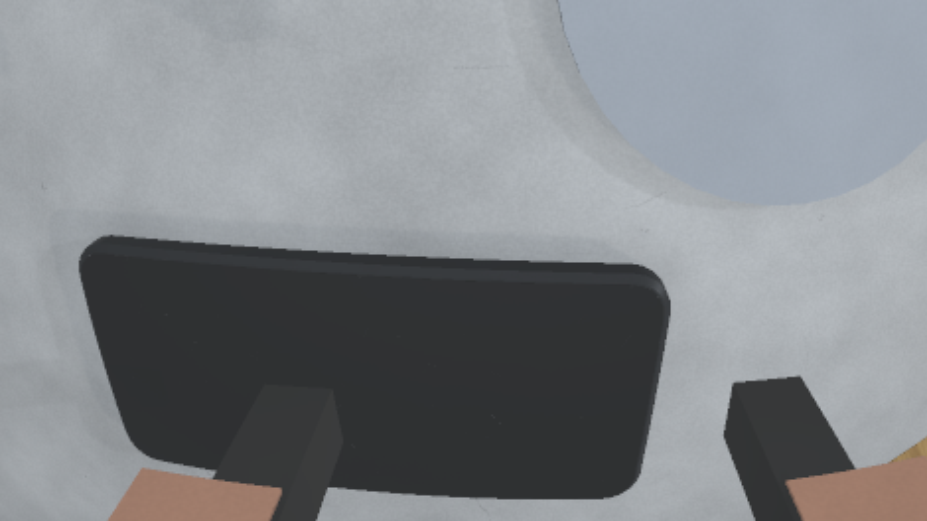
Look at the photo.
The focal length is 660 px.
Input: Does the spot at pixel (20,214) lie closer than 0.3 metres to the tips of the claw?
Output: yep
Input: Does the phone lie closer than 0.1 metres to the tips of the claw?
Output: yep
